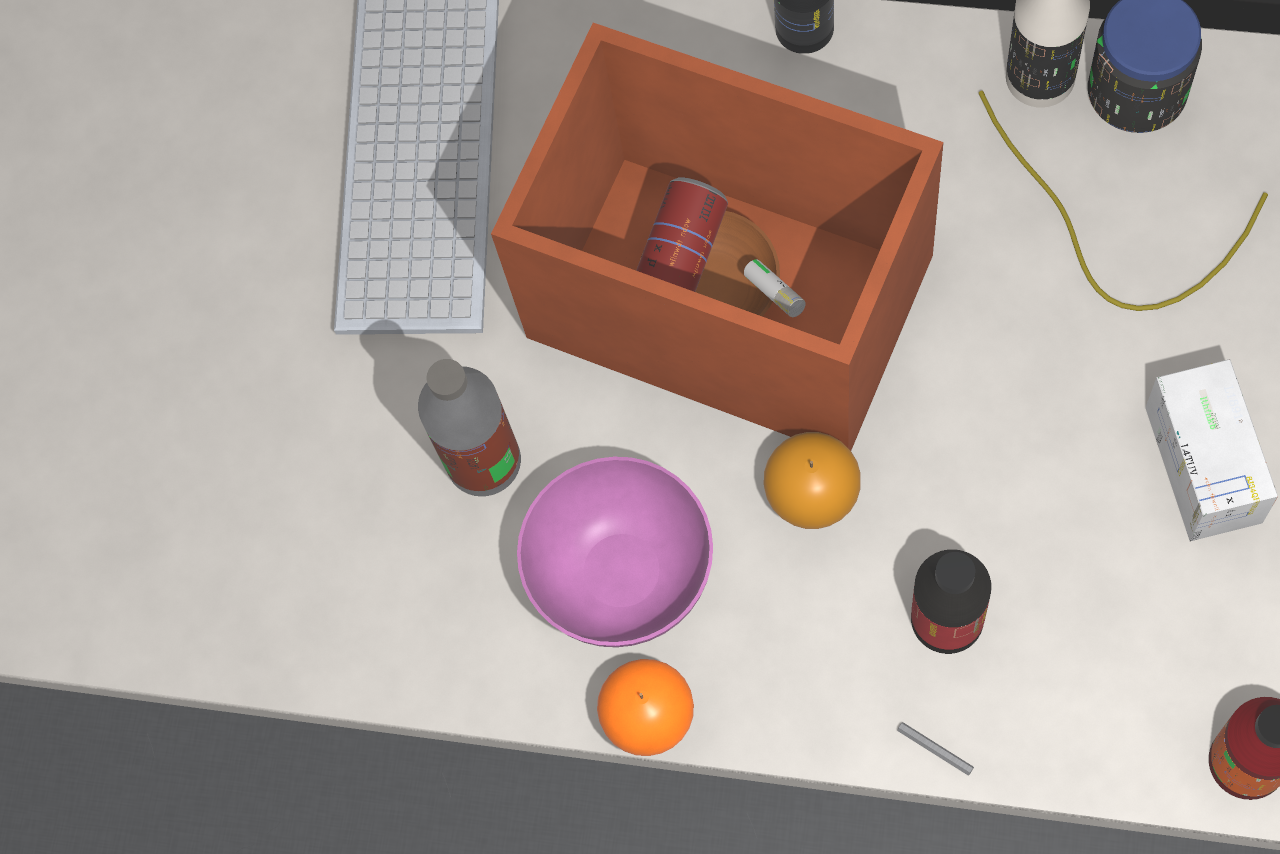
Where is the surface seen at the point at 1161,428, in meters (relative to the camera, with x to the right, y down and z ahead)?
(0.430, 0.001, 1.902)

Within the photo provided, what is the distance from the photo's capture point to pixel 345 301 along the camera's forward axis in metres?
2.018

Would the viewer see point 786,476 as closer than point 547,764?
Yes

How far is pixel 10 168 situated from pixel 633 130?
1.910 feet

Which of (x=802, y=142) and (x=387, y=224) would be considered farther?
(x=387, y=224)

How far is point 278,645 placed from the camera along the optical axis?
193.6 cm

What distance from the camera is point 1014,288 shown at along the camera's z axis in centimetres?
198.9

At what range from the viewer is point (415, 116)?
2073 millimetres

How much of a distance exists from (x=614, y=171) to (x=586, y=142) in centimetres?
12.1

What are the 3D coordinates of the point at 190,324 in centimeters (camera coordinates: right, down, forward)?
(-39.8, -9.1, 204.1)

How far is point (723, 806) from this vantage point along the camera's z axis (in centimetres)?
246.5

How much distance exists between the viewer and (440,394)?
70.14 inches

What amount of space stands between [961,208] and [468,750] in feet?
2.847

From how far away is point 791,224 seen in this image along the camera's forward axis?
202.3cm

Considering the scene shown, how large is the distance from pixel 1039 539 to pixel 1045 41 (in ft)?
1.369

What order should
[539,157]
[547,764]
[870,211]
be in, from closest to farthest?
[539,157] → [870,211] → [547,764]

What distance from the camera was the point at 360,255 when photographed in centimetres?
203.2
